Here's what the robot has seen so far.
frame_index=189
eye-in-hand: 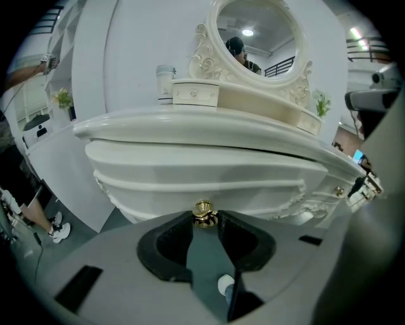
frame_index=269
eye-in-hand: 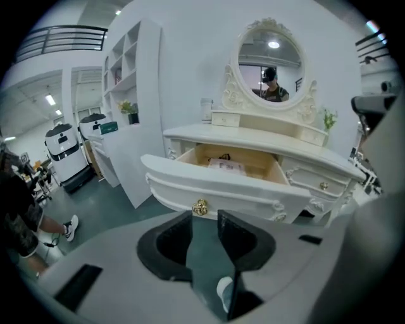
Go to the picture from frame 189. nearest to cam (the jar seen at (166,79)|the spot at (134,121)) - The spot at (134,121).
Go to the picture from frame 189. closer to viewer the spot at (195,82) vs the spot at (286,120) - The spot at (195,82).
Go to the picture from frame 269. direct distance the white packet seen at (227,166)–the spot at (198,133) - 7.0 inches.
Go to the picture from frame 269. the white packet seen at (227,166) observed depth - 15.2 inches.
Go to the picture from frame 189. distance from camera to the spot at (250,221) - 2.6 inches.
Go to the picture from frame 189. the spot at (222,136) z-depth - 3.5 inches.
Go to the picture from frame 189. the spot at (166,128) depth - 3.3 inches.
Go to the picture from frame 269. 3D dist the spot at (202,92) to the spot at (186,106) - 7.4 inches.
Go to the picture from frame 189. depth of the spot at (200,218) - 3.5 inches.
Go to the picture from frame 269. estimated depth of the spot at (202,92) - 25.5 inches.
